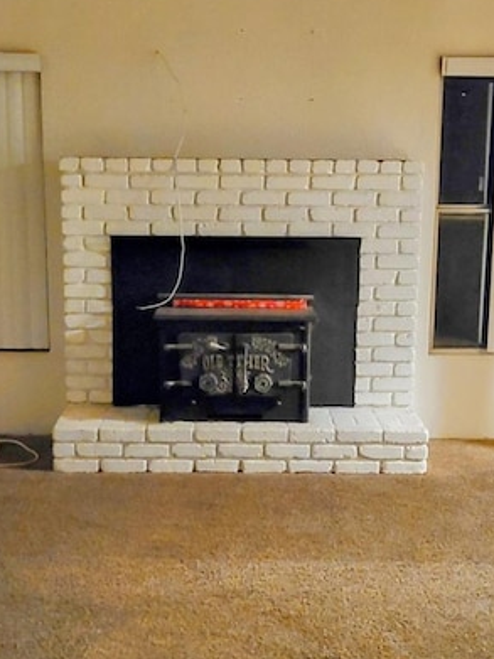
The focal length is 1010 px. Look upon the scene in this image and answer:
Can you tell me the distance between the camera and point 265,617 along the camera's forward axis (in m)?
3.02

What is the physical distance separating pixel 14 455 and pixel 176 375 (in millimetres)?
892

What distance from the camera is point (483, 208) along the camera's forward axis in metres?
4.96

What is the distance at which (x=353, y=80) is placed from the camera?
15.9ft

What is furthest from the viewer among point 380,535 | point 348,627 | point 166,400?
point 166,400

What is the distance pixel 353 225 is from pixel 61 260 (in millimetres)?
1416

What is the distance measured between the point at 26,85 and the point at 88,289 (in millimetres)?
1011

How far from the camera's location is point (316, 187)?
15.5ft

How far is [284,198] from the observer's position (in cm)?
473

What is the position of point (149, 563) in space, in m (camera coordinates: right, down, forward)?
(-0.34, 0.81, 3.44)

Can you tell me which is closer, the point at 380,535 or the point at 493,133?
the point at 380,535

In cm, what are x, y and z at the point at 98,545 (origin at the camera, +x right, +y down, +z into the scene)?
(-54, 78, 360)

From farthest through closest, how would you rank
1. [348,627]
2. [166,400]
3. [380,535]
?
1. [166,400]
2. [380,535]
3. [348,627]

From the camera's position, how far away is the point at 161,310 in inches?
179

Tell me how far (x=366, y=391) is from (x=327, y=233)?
78 centimetres

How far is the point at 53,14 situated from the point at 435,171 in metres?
1.94

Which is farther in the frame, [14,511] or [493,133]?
[493,133]

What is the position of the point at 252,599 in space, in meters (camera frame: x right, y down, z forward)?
(0.02, 0.86, 3.15)

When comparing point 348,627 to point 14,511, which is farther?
point 14,511

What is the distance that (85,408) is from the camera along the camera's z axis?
473 centimetres

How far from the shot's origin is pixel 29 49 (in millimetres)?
4804

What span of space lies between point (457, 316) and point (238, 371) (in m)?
1.26

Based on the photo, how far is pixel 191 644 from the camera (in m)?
2.84
